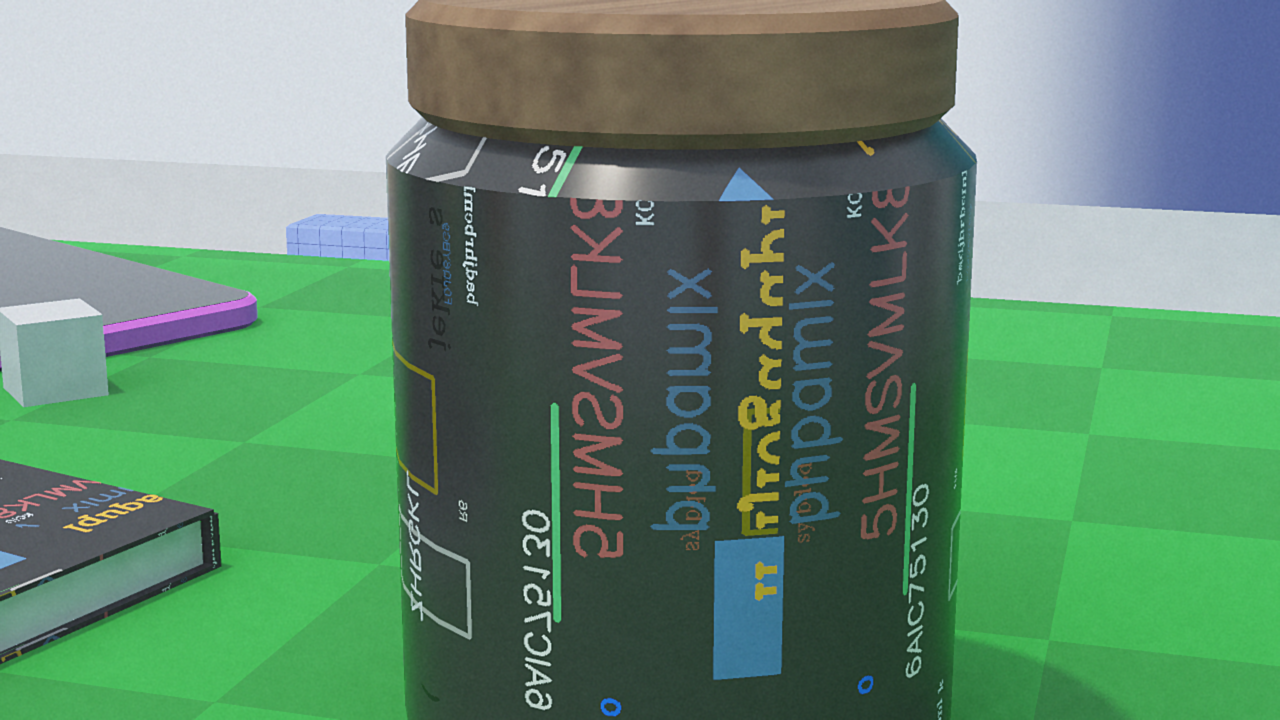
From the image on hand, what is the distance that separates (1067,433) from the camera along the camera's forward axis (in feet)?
1.308

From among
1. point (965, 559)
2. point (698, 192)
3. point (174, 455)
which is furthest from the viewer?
point (174, 455)

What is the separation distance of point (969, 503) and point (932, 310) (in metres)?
0.142

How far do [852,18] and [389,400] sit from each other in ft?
0.782

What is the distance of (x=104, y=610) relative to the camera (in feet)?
0.982

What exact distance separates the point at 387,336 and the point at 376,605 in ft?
0.613

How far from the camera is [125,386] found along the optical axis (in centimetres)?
43.6

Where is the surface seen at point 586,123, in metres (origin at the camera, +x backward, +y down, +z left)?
(-0.204, -0.027, 0.006)

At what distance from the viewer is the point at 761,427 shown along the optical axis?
0.685 ft

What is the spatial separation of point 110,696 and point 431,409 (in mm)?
83

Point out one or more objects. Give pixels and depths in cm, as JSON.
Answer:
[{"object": "cube", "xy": [53, 352], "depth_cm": 41.9}]

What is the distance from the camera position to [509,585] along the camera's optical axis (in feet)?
0.719

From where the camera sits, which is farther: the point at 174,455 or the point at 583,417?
the point at 174,455

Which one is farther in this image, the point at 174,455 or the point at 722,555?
the point at 174,455

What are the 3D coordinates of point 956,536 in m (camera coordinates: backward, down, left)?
(-0.239, 0.023, -0.042)

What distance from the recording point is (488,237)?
0.210 m

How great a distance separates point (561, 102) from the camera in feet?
0.670

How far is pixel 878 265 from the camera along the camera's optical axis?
0.689 feet
